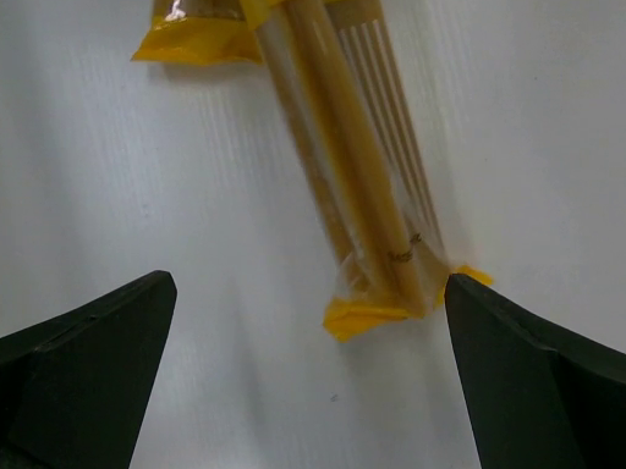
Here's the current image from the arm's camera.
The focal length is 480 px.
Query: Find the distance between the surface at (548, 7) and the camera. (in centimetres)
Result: I'd say 23.6 centimetres.
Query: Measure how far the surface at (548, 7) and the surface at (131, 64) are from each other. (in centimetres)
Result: The distance is about 21.9 centimetres.
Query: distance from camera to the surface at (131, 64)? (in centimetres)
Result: I'd estimate 25.5 centimetres.
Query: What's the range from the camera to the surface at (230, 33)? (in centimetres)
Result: I'd estimate 23.1 centimetres.
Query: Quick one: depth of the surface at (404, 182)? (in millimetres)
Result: About 199 millimetres from the camera.
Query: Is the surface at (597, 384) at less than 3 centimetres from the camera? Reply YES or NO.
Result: NO
